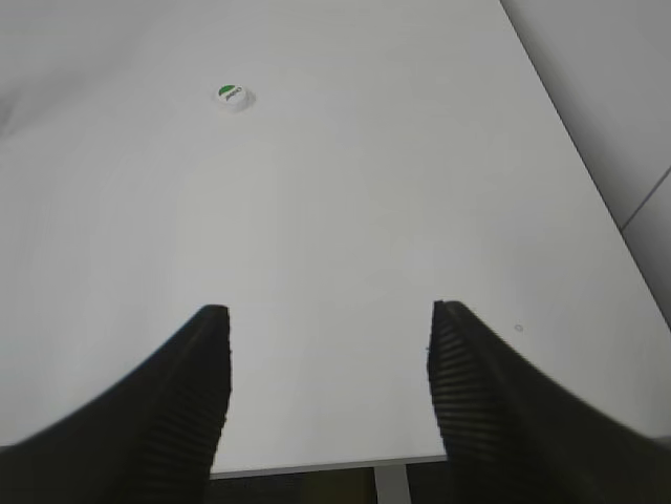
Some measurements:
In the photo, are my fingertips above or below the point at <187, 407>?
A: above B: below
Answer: A
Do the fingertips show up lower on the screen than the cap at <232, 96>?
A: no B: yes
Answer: B
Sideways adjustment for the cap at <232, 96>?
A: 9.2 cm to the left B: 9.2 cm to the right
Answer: A
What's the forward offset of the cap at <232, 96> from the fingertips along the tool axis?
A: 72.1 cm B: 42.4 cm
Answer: B
